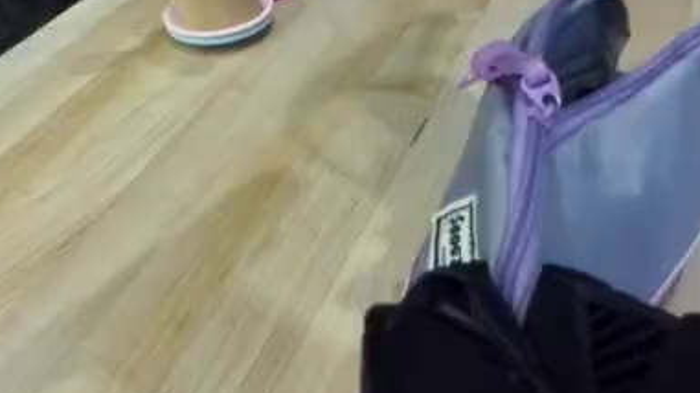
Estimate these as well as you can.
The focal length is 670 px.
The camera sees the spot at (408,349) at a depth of 13.2 centimetres.
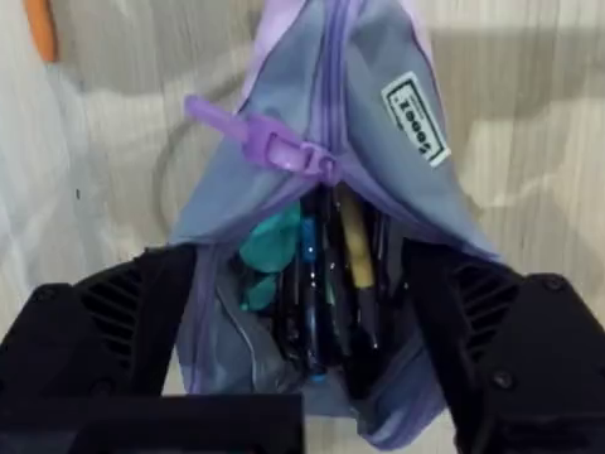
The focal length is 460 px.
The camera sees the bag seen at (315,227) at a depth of 22.6 centimetres.
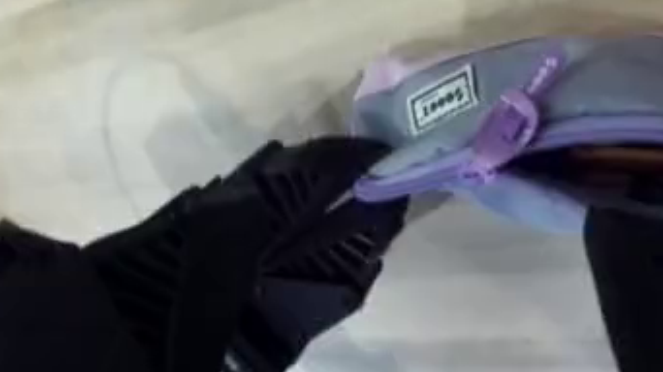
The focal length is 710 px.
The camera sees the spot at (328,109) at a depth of 43.2 centimetres.
